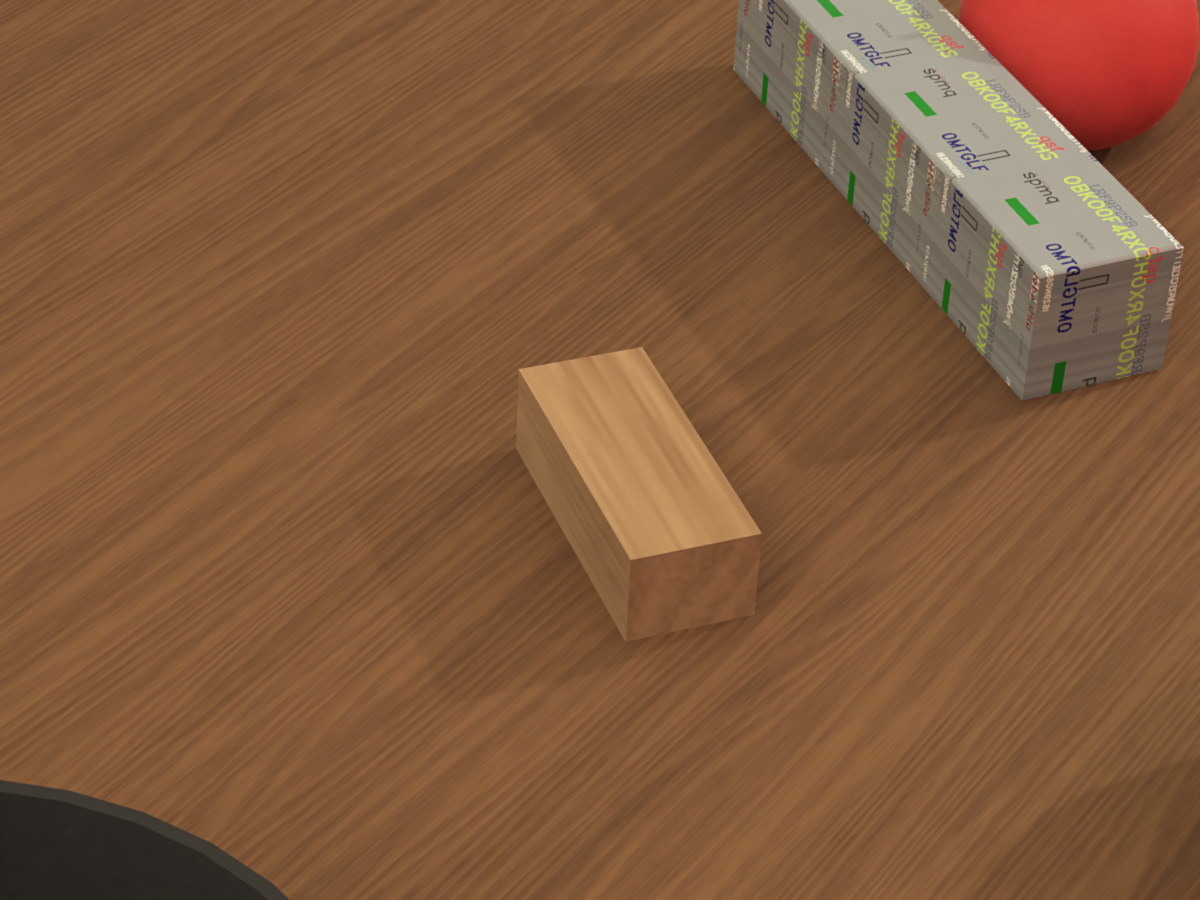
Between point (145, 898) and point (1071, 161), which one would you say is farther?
point (1071, 161)

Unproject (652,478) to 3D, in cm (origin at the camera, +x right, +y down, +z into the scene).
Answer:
(1.3, 0.7, 77.9)

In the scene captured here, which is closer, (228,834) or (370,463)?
(228,834)

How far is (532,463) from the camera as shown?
816 mm

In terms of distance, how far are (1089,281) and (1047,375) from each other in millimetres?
29

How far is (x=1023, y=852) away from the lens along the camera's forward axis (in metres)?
0.718

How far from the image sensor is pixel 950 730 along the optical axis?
74.9cm

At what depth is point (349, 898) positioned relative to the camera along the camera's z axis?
0.698m

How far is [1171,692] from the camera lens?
2.503ft

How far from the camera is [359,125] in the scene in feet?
3.114

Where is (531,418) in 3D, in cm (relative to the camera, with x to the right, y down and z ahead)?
(-1.7, -0.8, 81.0)

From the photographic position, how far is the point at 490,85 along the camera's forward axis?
38.21 inches

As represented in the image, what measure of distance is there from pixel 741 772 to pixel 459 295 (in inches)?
7.85

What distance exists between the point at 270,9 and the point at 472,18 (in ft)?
0.205

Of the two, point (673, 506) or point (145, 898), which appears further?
point (673, 506)

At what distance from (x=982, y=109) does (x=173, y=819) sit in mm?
319

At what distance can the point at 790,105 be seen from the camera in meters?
0.949

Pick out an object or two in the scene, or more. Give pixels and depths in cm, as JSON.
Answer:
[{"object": "box", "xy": [969, 186], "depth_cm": 86.1}]
